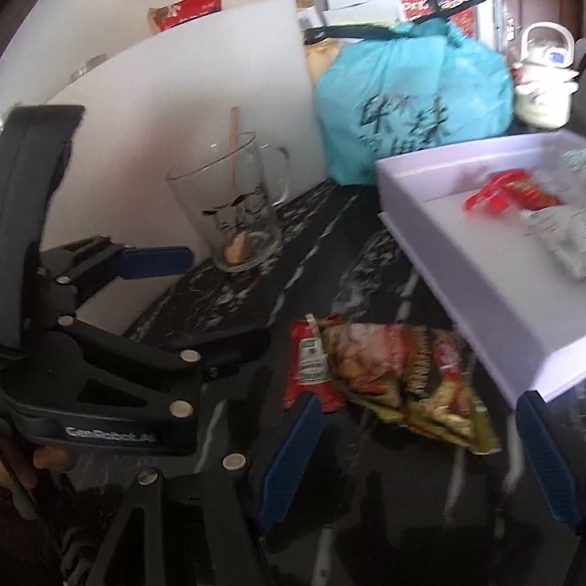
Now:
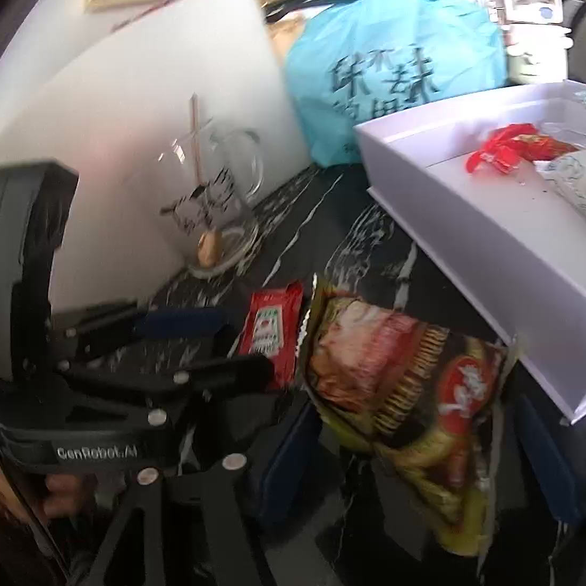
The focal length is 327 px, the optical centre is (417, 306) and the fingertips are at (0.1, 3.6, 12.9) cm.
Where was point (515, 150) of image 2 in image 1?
[507, 195]
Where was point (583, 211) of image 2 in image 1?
[553, 256]
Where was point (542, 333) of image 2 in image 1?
[503, 351]
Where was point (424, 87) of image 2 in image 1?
[438, 132]
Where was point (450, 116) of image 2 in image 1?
[456, 158]
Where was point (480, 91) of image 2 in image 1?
[485, 137]
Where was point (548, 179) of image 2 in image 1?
[529, 226]
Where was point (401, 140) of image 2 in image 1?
[412, 176]
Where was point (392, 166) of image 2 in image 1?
[402, 199]
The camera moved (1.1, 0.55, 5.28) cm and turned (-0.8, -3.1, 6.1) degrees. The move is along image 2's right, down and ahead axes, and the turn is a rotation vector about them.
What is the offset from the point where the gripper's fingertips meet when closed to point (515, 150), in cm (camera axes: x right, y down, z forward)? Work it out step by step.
In image 1: (507, 195)
Lens distortion: too large to triangulate
Estimated depth ~ 23.5 cm
Right of the camera ~ 7.9 cm
Down from the camera ~ -12.7 cm
Offset = (right, down, depth) - fingertips = (7.9, -12.7, 23.5) - (0.1, 3.6, 12.9) = (7.8, -16.3, 10.6) cm
Between the fingers? no
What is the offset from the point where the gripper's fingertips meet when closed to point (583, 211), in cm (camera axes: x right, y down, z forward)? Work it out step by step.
In image 1: (553, 256)
Lens distortion: too large to triangulate
Estimated depth ~ 17.8 cm
Right of the camera ~ 10.2 cm
Down from the camera ~ -5.9 cm
Offset = (right, down, depth) - fingertips = (10.2, -5.9, 17.8) - (0.1, 3.6, 12.9) = (10.1, -9.5, 4.9) cm
Between the fingers? no
